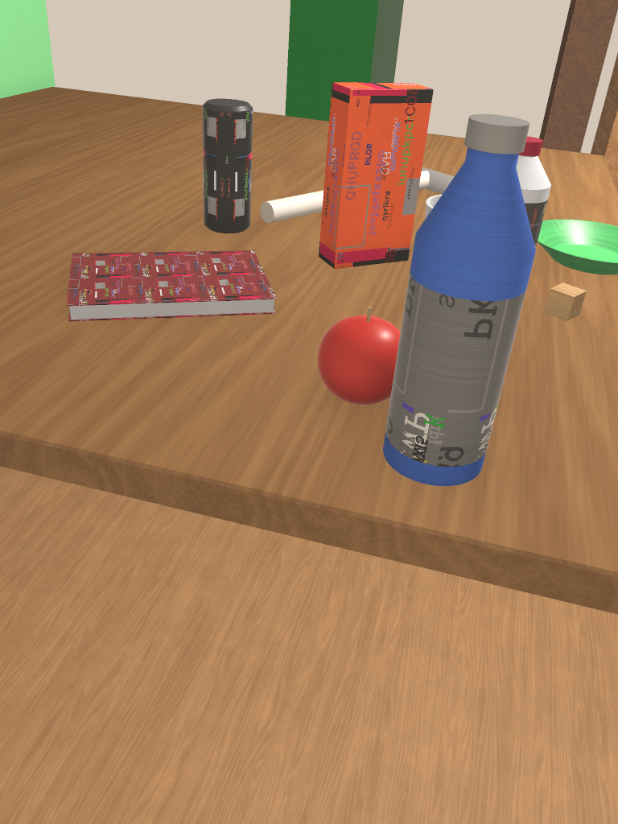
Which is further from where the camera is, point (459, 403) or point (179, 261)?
point (179, 261)

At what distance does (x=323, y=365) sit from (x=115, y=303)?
0.207 m

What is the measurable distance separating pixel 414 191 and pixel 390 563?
801mm

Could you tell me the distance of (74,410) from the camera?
481 millimetres

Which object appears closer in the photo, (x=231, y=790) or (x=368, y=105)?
(x=368, y=105)

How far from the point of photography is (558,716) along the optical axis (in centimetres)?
108.9

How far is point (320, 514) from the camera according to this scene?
0.418 meters

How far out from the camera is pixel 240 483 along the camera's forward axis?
42.8 centimetres

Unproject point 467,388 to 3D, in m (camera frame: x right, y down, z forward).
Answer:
(0.090, -0.013, 0.401)

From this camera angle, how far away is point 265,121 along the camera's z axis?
4.472 feet

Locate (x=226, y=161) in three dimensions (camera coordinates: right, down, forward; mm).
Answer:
(-88, -267, 758)

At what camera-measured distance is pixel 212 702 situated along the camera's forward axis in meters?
1.070

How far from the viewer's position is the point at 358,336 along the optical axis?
1.571ft

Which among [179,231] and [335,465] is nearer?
[335,465]

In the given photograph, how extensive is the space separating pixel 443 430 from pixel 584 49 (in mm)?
2678

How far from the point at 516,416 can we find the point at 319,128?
3.259 feet

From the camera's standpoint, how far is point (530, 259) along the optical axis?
37.4 cm
